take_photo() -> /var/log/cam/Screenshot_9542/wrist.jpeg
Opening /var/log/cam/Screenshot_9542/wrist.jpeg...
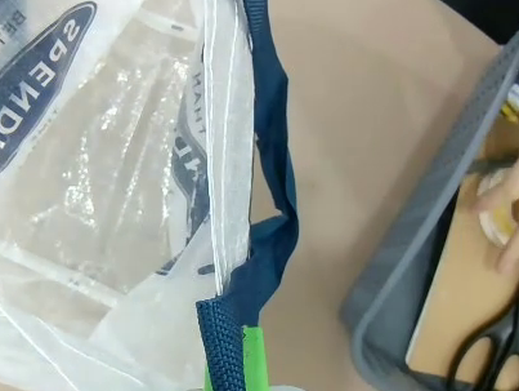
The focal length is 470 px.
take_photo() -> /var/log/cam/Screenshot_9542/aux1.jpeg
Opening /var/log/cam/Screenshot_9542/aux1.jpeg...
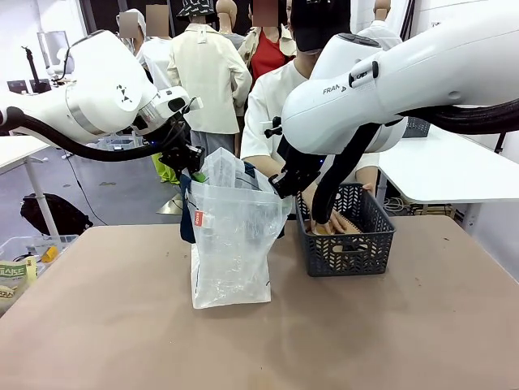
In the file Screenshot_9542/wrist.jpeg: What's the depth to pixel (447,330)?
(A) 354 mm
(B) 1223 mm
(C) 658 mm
(A) 354 mm

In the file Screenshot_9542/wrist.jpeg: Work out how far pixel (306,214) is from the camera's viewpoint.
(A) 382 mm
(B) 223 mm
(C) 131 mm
(A) 382 mm

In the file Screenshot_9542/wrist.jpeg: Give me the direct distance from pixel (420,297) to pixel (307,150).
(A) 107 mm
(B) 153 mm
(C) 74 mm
(B) 153 mm

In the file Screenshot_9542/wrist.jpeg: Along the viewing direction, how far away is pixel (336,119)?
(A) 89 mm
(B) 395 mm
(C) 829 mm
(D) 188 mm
(B) 395 mm

